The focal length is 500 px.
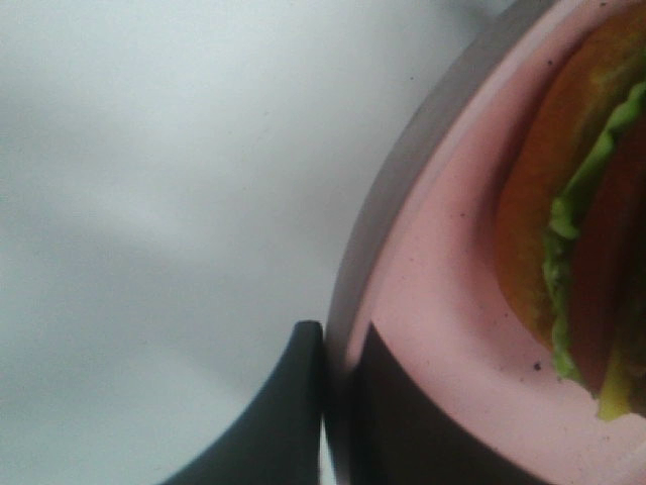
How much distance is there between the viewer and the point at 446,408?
0.144m

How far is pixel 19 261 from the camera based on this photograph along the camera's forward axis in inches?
6.46

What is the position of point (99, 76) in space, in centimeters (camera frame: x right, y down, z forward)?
(-6.7, -4.4, 15.3)

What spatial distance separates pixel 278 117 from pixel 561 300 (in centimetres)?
11.3

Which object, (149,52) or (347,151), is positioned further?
(347,151)

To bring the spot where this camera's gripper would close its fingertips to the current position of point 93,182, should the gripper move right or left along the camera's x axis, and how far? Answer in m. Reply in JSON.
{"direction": "left", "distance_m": 0.079}

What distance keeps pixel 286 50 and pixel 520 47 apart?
0.357 feet

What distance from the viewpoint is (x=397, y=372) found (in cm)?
9.1

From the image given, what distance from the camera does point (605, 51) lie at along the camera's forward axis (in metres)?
0.112

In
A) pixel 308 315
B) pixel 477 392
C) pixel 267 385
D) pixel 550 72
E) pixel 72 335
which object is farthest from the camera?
pixel 308 315

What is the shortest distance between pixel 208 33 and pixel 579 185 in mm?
117

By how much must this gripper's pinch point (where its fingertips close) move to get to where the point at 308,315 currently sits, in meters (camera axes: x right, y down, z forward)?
(-0.012, 0.003, 0.117)

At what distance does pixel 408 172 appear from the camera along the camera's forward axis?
0.091 meters

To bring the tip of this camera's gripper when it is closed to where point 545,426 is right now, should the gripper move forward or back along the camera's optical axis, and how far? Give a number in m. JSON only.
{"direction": "forward", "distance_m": 0.046}

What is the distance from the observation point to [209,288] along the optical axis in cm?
20.2

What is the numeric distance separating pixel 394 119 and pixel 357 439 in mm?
150

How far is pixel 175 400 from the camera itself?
0.216m

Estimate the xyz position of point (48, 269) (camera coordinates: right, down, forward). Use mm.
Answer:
(-91, 15, 170)

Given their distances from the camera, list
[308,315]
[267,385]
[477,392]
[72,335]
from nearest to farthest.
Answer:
[267,385] < [477,392] < [72,335] < [308,315]

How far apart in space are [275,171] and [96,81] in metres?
0.068

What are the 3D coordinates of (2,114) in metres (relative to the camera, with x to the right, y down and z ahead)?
(-0.091, -0.031, 0.145)

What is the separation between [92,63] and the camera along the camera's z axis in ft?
0.494

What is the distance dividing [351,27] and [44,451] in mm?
197

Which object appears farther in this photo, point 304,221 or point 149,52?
point 304,221

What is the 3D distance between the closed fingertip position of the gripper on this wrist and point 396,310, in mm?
25

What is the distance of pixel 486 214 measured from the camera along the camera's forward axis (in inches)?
5.22

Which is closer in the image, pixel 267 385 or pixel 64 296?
pixel 267 385
